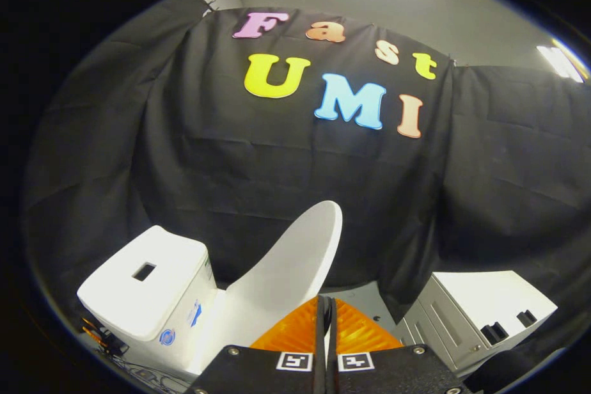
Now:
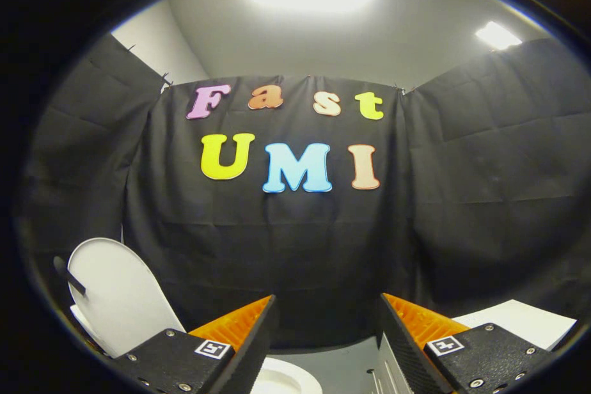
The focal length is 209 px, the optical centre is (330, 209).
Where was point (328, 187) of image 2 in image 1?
[378, 126]
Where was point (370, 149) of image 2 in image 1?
[419, 102]
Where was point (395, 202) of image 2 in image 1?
[428, 156]
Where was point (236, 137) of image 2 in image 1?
[289, 60]
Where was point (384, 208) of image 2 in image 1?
[418, 158]
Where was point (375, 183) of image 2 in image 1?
[417, 134]
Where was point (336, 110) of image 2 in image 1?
[394, 60]
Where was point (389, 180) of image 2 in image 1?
[428, 135]
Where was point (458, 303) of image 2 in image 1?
[462, 262]
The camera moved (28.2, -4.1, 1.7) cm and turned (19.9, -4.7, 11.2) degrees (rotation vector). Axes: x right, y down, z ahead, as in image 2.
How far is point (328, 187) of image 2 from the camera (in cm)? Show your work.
Match in image 1: (378, 126)
Lens distortion: too large to triangulate
Estimated depth ≈ 113.1 cm
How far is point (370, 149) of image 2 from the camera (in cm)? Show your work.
Match in image 1: (419, 102)
Lens distortion: too large to triangulate
Estimated depth ≈ 123.3 cm
